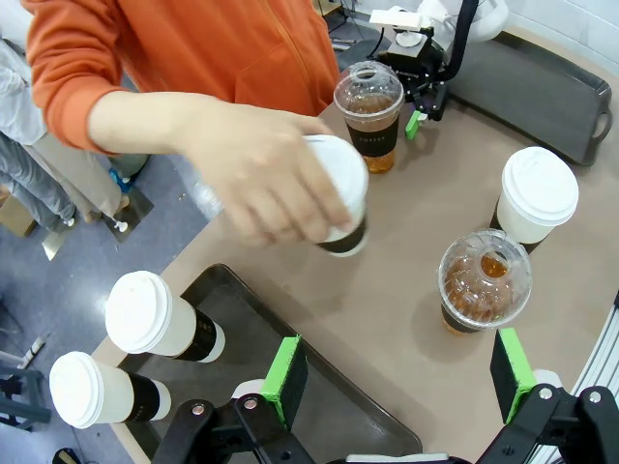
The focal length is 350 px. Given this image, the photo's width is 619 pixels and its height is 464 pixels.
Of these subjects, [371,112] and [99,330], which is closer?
[371,112]

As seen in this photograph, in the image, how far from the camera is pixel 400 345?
42.3 cm

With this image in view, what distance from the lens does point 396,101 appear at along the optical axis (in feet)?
1.36

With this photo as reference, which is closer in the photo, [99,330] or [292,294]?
[292,294]

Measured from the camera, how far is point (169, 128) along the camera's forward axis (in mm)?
285

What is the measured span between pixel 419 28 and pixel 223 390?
0.58m

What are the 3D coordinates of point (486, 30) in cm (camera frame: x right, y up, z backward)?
(28.4, 33.3, -44.4)

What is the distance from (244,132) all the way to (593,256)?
503 mm

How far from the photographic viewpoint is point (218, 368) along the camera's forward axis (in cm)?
45.9

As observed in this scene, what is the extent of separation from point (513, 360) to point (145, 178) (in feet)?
7.08

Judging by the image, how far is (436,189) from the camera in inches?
19.90

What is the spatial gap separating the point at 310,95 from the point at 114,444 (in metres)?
1.67

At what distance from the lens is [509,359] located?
101mm

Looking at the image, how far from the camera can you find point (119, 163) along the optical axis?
71.91 inches

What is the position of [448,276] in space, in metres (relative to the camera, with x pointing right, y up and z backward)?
(0.125, -0.036, -0.299)

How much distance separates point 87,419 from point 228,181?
301mm

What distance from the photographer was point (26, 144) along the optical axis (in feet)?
3.94

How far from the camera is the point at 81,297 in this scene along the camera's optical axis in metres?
1.68

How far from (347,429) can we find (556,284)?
1.126 feet

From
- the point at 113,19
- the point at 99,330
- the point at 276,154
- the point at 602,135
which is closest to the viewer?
the point at 276,154

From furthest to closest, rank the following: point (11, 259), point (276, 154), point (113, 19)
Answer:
point (11, 259)
point (113, 19)
point (276, 154)

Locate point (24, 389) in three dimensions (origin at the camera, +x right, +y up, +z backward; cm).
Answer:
(-159.8, -85.3, -135.4)

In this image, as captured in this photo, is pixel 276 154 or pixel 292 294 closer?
pixel 276 154
